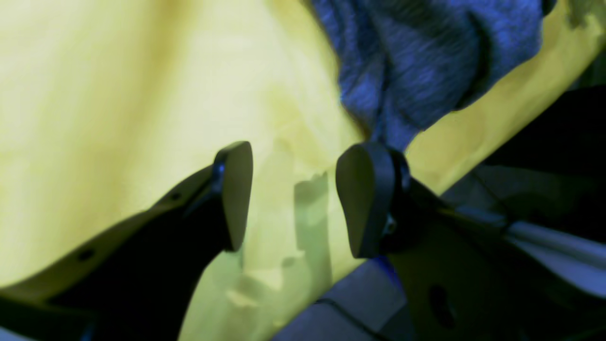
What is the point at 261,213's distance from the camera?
0.154 m

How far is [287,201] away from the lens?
0.157 metres

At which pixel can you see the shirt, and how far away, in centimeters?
[425, 62], 12.8 centimeters

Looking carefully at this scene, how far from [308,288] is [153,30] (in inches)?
6.75

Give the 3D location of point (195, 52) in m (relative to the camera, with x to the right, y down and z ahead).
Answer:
(-0.058, -0.062, 0.131)

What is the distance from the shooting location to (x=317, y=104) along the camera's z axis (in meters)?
0.152

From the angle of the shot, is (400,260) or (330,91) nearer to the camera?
(400,260)

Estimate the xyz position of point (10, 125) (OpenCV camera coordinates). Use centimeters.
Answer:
(-13.8, -2.2, 11.6)

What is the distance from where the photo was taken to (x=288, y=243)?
16.2cm

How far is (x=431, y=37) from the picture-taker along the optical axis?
122 millimetres

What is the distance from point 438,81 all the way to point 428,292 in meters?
0.105

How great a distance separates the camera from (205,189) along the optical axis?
0.082m

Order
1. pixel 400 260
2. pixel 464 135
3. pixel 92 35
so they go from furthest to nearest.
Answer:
pixel 464 135 > pixel 92 35 > pixel 400 260

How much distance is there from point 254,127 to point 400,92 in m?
0.083

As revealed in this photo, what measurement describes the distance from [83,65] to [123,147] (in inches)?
1.62

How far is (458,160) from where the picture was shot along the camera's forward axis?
0.188 m

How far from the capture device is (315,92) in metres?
0.150
